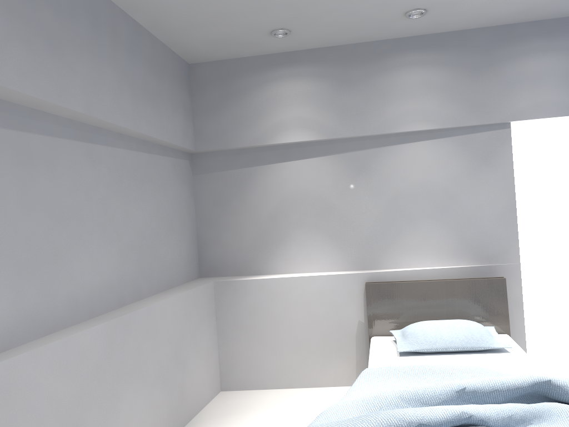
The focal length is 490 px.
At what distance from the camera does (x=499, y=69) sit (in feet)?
12.5

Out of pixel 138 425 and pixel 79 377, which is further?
pixel 138 425

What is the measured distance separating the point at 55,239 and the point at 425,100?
2.87 m

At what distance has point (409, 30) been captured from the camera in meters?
3.80

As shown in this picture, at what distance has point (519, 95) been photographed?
3.79 meters

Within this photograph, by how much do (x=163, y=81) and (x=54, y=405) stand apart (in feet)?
7.64

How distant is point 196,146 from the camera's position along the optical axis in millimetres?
4223

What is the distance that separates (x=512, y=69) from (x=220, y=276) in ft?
9.49

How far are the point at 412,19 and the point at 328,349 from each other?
2594 millimetres

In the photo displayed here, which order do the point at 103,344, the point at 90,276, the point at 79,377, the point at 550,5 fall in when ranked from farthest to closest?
the point at 550,5 → the point at 90,276 → the point at 103,344 → the point at 79,377

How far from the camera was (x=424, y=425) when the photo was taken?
1.92 meters

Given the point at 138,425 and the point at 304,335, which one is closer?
the point at 138,425

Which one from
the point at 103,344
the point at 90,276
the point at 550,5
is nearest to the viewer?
the point at 103,344

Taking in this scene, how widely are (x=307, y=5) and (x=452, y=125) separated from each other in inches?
59.2

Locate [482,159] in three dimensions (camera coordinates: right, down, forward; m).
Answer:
(1.55, -0.43, 3.87)

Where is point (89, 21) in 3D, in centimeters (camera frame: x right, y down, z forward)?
(-106, -104, 268)

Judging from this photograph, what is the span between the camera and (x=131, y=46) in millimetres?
3172

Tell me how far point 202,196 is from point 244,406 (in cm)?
177

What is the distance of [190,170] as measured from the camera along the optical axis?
14.1 ft

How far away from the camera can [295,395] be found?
383 cm

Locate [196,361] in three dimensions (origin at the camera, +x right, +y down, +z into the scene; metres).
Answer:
(-0.65, 1.09, 3.63)

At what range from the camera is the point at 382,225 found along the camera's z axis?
4034mm
